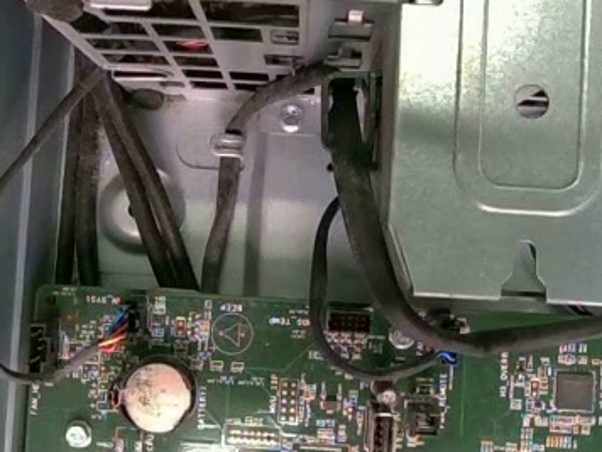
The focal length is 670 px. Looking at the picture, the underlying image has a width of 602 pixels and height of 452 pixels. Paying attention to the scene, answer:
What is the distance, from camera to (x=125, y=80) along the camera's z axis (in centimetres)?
19.9

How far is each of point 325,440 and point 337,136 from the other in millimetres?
104

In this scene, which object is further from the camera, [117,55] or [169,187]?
[169,187]

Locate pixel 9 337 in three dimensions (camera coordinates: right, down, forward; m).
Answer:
(-0.084, 0.032, 0.190)

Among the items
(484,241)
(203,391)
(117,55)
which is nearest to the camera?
(484,241)

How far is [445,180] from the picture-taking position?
0.119m

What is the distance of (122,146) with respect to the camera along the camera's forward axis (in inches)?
8.16

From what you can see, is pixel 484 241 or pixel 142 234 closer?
pixel 484 241

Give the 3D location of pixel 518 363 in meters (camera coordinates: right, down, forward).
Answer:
(0.064, 0.040, 0.200)

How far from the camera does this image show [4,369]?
16.9 cm

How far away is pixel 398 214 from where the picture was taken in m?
0.119

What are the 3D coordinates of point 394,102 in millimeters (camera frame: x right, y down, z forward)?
(17, -22, 121)

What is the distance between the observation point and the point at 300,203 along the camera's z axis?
0.705 ft

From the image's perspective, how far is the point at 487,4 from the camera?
120mm

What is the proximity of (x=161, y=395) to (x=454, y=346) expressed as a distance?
8.5cm

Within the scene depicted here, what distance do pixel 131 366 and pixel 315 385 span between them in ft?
0.179

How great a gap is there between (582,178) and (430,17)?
39mm

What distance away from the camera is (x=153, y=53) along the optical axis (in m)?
0.168

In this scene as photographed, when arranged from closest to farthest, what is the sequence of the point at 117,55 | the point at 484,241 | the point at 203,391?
1. the point at 484,241
2. the point at 117,55
3. the point at 203,391

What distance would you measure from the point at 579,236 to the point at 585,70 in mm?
29

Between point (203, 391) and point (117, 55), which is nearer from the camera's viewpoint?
point (117, 55)

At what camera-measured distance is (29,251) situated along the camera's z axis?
0.196m

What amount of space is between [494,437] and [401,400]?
3.0 cm
